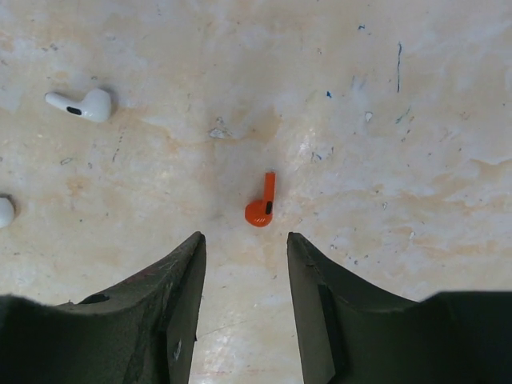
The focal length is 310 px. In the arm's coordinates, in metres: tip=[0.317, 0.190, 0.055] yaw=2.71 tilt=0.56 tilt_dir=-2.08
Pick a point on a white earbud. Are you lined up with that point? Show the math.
White earbud: pixel (93, 108)
Going straight down, the gripper lands at: (245, 208)
Gap right in the image ~ -0.076 m
Gap up in the image ~ 0.057 m
Image right, in the arm's axes = (cos(yaw), sin(yaw)) = (cos(2.71), sin(2.71)) = (-0.908, 0.418)
Image up, in the arm's axes = (-sin(yaw), cos(yaw)) = (-0.418, -0.908)
Move = gap right * image right + gap up * image up = -0.076 * (-0.908, 0.418) + 0.057 * (-0.418, -0.908) = (0.045, -0.084) m
Goal = tip + move = (0.317, 0.190) + (0.045, -0.084) = (0.362, 0.106) m
Distance to move = sqrt(0.045**2 + (-0.084)**2) = 0.095 m
Lined up (within 0.02 m)? 0.095 >= 0.02, so no
